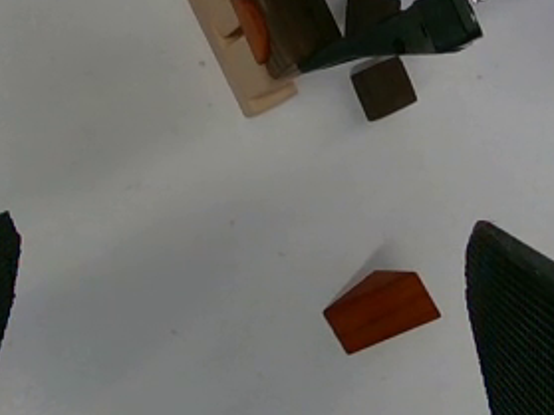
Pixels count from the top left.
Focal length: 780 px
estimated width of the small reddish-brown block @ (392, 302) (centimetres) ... 3
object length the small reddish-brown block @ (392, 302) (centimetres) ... 6
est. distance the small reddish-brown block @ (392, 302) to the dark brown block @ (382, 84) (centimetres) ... 12
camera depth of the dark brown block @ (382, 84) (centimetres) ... 45
